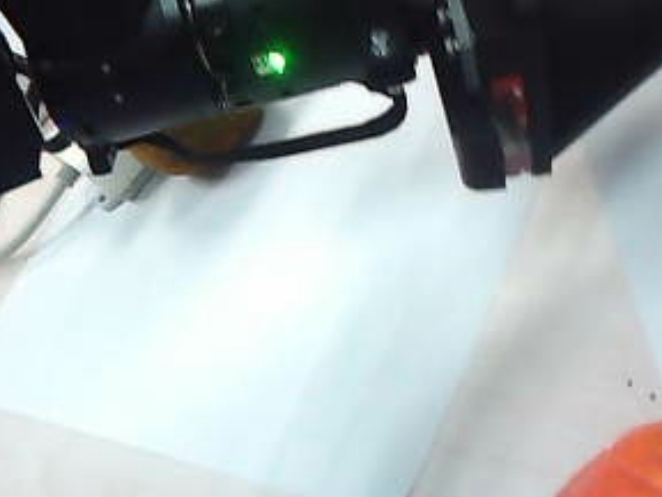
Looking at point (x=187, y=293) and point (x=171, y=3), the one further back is point (x=187, y=293).
